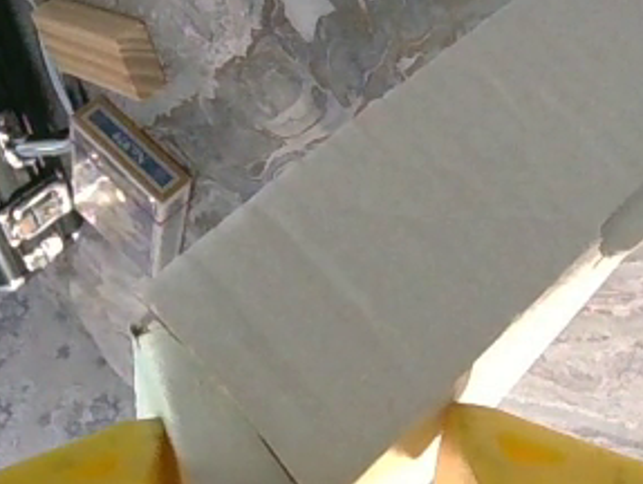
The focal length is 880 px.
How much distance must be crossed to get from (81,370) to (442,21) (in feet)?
1.964

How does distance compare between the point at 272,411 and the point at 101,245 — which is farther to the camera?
the point at 101,245

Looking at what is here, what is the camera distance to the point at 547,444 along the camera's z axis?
0.278 feet

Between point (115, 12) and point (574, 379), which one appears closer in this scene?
point (574, 379)

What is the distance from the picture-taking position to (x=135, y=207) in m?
0.394

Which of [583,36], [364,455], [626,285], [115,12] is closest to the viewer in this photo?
[364,455]

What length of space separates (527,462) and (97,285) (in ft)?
1.762

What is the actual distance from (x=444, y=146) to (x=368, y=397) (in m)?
0.030

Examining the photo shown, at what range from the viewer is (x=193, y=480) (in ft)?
0.274

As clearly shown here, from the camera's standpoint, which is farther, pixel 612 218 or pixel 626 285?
pixel 626 285

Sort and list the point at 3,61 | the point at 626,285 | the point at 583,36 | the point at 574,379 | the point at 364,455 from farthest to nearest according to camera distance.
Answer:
the point at 3,61 → the point at 574,379 → the point at 626,285 → the point at 583,36 → the point at 364,455

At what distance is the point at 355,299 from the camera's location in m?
0.089

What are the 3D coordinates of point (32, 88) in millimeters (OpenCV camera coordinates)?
(-140, -74, 414)

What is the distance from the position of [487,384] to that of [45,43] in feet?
0.985

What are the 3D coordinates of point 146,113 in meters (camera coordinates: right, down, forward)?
(-0.074, -0.055, 0.368)

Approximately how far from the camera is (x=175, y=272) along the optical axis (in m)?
0.087

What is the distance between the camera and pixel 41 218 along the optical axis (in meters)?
0.457

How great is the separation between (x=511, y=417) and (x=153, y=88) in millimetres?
268

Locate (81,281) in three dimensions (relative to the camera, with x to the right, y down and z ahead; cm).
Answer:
(-16.6, 2.6, 61.0)

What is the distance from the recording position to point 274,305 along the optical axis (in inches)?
3.45

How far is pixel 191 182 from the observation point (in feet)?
1.249

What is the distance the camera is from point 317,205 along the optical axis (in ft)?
0.304

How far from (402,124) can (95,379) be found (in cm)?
68.9
